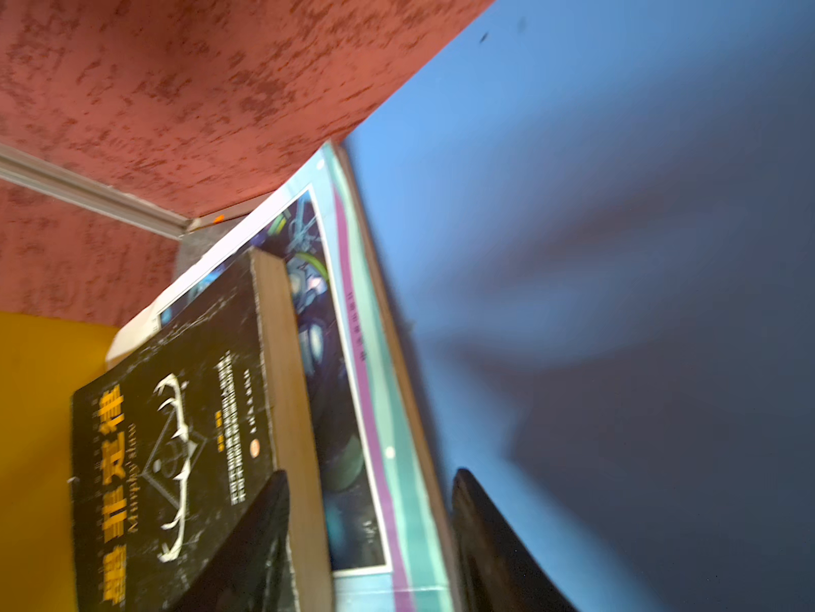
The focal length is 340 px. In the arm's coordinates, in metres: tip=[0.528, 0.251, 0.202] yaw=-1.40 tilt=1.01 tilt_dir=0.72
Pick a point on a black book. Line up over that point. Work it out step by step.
Black book: at (188, 424)
Going straight down, the gripper lands at: (415, 481)
Gap right in the picture ≈ -0.121 m
Gap up in the picture ≈ 0.018 m
Picture right, in the arm's axes = (cos(yaw), sin(yaw)) = (cos(-1.40), sin(-1.40)) = (0.170, -0.985)
Picture up, in the arm's axes = (-sin(yaw), cos(yaw)) = (0.985, 0.170)
Move = gap right × picture right + gap up × picture up = -0.121 × (0.170, -0.985) + 0.018 × (0.985, 0.170) = (-0.003, 0.122) m
Goal = tip + move = (0.528, 0.251) + (-0.003, 0.122) = (0.525, 0.373) m
Distance to move = √((-0.003)² + 0.122²) = 0.122 m
Lined up before the move (within 0.02 m)? 0.122 ≥ 0.02, so no
